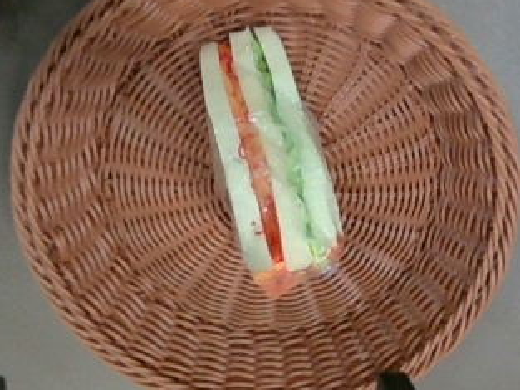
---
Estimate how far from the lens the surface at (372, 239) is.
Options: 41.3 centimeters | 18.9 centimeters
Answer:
41.3 centimeters
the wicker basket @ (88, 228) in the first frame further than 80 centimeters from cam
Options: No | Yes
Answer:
No
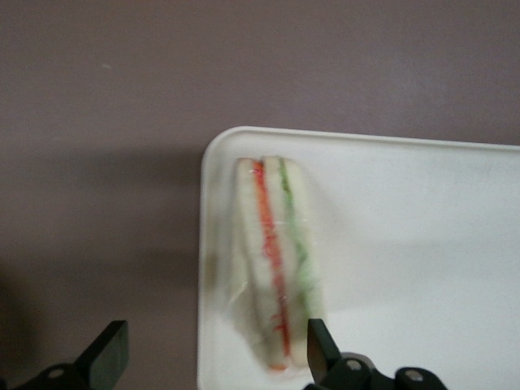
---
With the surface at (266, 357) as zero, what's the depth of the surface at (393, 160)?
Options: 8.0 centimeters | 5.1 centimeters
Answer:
8.0 centimeters
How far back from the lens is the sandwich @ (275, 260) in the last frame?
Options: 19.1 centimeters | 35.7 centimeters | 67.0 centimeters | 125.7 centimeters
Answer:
19.1 centimeters
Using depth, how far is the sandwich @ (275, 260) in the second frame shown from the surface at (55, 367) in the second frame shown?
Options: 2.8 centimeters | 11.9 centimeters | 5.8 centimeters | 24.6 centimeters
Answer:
11.9 centimeters
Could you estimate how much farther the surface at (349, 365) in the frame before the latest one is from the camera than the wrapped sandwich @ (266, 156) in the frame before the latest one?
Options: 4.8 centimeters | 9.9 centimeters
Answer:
9.9 centimeters
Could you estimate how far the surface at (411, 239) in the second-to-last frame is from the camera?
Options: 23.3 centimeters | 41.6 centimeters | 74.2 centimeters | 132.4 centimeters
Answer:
41.6 centimeters
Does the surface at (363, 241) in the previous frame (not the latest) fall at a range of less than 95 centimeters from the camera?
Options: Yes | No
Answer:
Yes
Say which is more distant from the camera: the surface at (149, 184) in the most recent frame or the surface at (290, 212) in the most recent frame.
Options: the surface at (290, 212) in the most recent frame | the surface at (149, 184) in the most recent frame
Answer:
the surface at (149, 184) in the most recent frame
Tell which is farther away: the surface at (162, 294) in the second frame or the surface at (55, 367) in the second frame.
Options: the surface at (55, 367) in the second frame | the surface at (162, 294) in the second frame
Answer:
the surface at (162, 294) in the second frame
